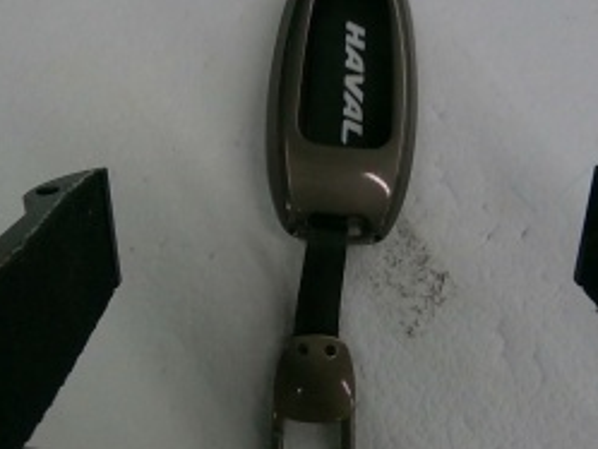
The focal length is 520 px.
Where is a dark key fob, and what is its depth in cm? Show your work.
Location: (342, 85)
Opposite edges: (270, 96), (414, 96)
Size in pixels = 414 − 270 = 144 px
Actual size ≈ 3.9 cm
Distance from the camera = focal length × actual size ÷ size in pixels = 520 × 3.9 ÷ 144 = 14.1 cm
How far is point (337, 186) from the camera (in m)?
0.134
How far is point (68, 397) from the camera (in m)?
0.133
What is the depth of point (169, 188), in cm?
14.9
